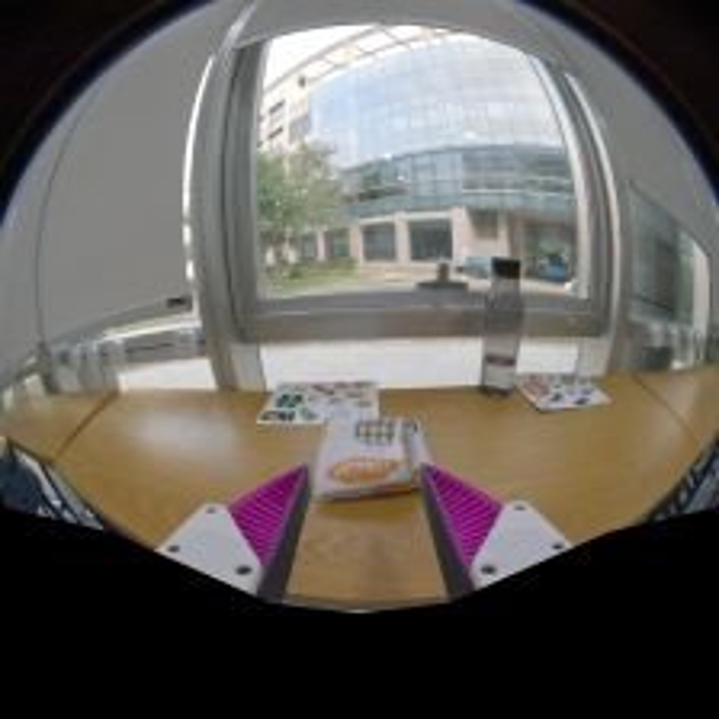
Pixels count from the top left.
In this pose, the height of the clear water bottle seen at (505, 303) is 23.6 cm.
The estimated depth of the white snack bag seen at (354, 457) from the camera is 31.2 cm.
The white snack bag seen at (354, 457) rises 4.6 cm from the tabletop.
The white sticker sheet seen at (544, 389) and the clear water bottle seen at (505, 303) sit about 21.1 cm from each other.
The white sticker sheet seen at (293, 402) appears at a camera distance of 51.7 cm.
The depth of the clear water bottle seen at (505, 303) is 42.0 cm.
